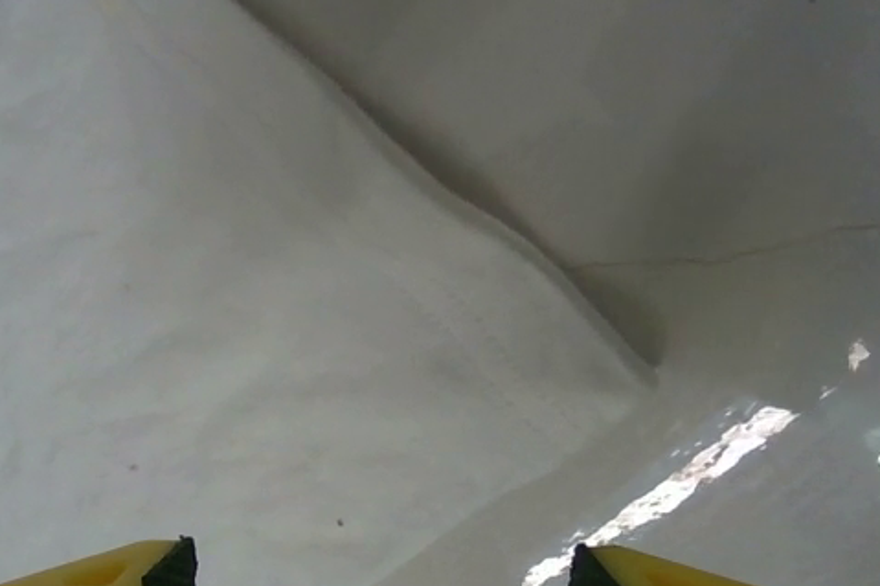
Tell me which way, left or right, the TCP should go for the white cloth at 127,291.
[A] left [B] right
A
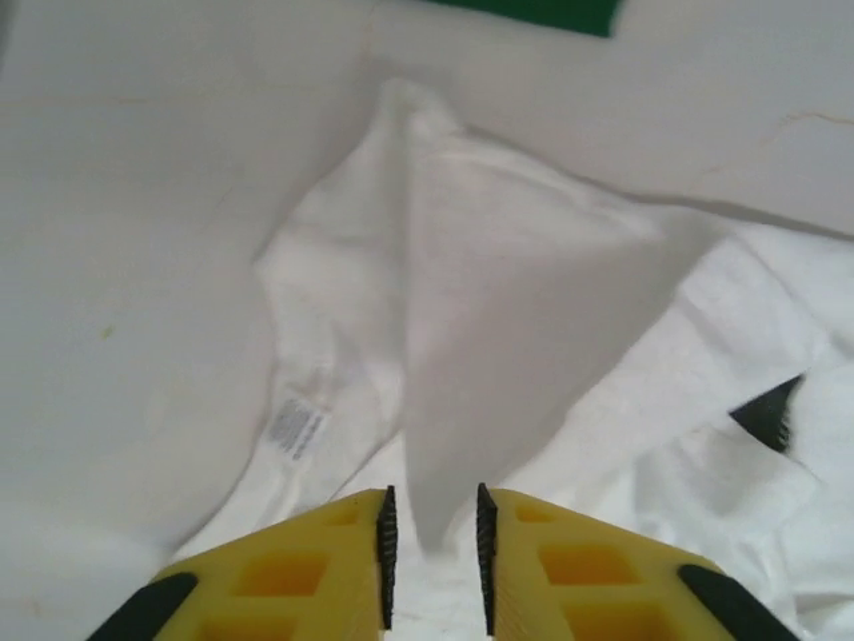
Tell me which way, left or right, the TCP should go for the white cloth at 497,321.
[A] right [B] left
A
